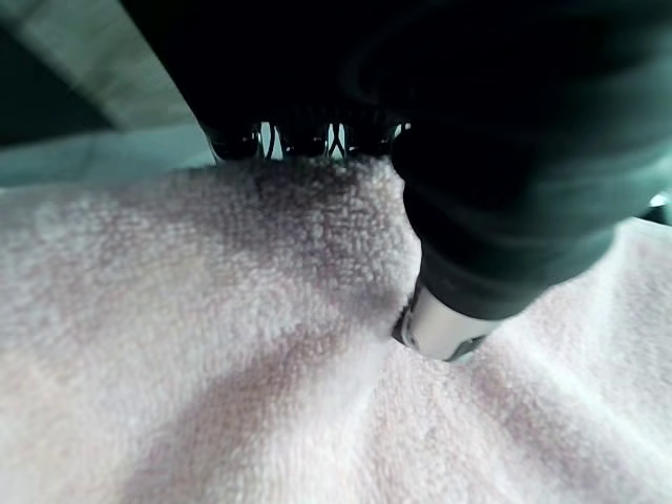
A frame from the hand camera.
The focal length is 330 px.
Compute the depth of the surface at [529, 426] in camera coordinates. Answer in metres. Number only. 0.130
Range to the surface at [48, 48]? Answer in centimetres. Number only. 17.5
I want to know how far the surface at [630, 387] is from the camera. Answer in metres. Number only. 0.134
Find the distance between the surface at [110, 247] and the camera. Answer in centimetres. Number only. 12.4
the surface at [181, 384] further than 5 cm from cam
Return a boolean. true
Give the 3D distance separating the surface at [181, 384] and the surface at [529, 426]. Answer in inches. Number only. 5.2
